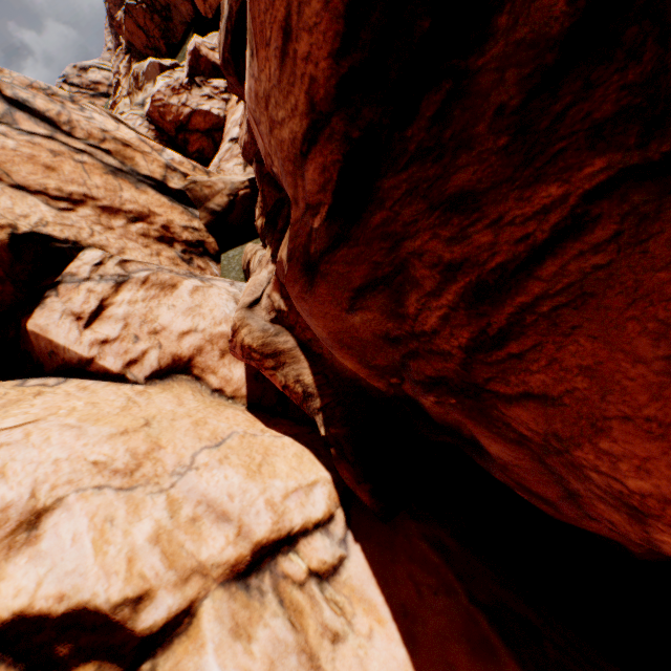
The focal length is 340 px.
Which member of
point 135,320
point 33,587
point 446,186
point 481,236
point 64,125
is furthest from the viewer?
point 64,125

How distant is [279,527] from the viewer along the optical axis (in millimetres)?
6676

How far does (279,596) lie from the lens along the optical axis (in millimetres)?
6035

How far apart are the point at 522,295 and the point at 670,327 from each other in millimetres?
1088

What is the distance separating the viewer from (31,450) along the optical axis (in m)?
7.27

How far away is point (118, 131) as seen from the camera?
18359mm

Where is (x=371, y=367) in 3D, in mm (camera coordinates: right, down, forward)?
(638, 564, 5914)

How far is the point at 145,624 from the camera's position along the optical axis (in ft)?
18.5

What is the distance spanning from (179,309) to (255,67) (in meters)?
8.73

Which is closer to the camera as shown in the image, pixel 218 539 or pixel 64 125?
pixel 218 539

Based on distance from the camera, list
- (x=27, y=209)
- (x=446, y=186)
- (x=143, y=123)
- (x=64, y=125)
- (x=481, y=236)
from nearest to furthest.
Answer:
(x=481, y=236), (x=446, y=186), (x=27, y=209), (x=64, y=125), (x=143, y=123)

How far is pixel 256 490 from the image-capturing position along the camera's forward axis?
718cm

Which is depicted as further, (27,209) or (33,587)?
(27,209)

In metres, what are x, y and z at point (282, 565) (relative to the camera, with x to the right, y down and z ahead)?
(-1.00, 4.33, 6.31)

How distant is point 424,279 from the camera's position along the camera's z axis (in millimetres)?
3998

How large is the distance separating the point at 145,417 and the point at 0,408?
4.05m

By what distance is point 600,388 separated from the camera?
284 cm

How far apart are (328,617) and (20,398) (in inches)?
401

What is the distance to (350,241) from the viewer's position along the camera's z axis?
4.79 m

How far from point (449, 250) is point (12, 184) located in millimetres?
16837

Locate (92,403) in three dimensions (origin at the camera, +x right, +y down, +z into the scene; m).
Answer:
(-6.88, 1.92, 9.51)

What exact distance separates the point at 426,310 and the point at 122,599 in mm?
6990

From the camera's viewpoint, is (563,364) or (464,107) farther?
(464,107)
